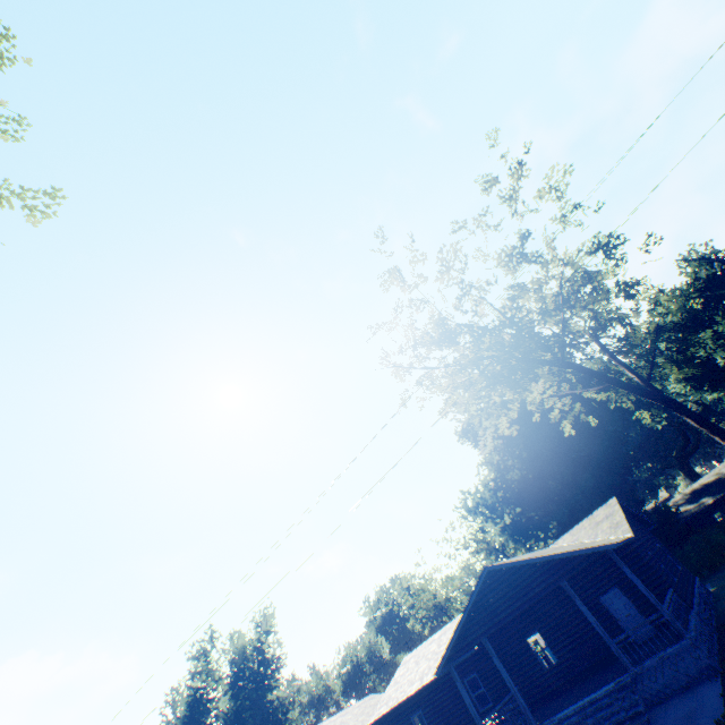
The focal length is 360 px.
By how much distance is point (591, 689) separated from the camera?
51.8 feet

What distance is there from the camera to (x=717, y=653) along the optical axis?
14219mm

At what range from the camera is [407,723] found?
23.8m

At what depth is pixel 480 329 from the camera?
18.8 metres

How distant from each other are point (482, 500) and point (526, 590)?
23.5 metres

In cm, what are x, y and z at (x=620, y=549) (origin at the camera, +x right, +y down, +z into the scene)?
(1357, 988, 1909)

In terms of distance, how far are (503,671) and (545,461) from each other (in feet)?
83.2

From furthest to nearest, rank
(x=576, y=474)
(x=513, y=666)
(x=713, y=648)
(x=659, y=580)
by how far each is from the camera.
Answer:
(x=576, y=474), (x=513, y=666), (x=659, y=580), (x=713, y=648)

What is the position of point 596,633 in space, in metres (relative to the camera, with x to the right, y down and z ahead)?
(12.15, 14.09, 18.83)

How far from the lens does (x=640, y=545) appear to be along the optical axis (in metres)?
20.3

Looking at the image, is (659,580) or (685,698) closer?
(685,698)

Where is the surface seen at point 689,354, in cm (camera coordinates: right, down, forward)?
(1504, -39, 1669)

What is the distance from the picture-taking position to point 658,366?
56.4 ft

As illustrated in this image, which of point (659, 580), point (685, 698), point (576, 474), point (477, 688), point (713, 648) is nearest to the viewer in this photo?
point (685, 698)

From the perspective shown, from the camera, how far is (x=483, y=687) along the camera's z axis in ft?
70.5

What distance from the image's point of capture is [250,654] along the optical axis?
246ft

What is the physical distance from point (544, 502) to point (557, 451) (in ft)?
18.6

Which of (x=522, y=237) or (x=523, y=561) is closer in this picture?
(x=522, y=237)

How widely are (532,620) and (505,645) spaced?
2.35 metres

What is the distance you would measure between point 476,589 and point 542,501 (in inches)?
822

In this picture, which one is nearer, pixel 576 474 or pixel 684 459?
pixel 576 474

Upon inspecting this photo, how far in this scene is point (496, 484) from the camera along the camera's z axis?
39.2 meters

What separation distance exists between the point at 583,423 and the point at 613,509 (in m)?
21.7
